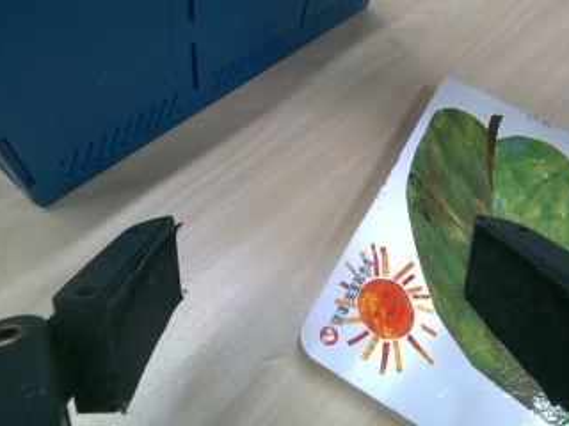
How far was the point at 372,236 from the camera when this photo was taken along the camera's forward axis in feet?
0.539

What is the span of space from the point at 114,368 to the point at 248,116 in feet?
0.528

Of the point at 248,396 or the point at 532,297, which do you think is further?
the point at 248,396

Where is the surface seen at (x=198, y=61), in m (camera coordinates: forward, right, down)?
(0.176, -0.039, -0.069)

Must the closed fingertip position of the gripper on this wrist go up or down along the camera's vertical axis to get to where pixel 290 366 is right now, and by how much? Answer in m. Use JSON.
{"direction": "down", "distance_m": 0.049}

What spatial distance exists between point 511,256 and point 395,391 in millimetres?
76

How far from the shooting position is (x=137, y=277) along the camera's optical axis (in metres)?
0.074

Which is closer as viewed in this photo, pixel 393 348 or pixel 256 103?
pixel 393 348

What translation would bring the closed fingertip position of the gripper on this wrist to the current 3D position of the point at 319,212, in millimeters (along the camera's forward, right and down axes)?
(67, 6, -8)

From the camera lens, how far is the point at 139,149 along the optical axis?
18.5 centimetres

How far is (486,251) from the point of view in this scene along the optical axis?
0.294 ft

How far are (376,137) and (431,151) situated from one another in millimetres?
32

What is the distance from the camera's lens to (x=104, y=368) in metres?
0.066

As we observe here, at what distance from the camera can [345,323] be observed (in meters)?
0.145

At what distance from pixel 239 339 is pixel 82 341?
8.6 centimetres

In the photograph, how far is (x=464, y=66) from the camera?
26.1 centimetres

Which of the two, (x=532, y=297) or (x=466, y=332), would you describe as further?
(x=466, y=332)

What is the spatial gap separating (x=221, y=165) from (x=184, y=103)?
0.036 metres

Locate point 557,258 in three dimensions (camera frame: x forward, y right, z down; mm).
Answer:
(75, 54, 9)

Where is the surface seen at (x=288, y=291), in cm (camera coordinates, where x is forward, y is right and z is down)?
(15.8, 0.2, 3.2)

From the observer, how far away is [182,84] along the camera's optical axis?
17.9cm

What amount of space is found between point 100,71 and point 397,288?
14.2cm

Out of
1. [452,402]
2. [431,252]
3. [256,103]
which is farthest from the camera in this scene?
[256,103]

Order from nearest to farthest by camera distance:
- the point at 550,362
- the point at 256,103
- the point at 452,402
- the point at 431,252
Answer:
the point at 550,362 < the point at 452,402 < the point at 431,252 < the point at 256,103

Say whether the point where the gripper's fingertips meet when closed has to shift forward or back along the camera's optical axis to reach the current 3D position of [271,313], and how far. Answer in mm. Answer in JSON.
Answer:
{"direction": "forward", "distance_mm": 39}

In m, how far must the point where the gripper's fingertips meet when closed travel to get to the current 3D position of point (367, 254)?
0.053

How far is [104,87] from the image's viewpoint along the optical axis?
15.0cm
